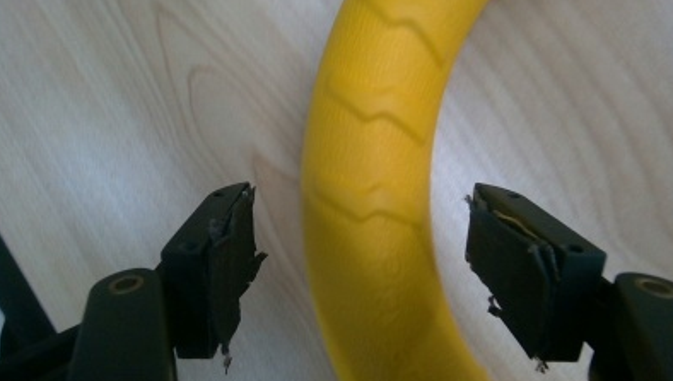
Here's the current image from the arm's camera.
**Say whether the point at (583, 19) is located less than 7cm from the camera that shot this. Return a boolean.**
False

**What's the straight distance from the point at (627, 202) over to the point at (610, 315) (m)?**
~0.097m.

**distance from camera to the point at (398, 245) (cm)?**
~10.1cm.

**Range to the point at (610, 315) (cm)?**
~6.5cm.

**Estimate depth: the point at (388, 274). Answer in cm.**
~10.0cm.

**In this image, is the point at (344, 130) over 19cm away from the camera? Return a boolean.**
False

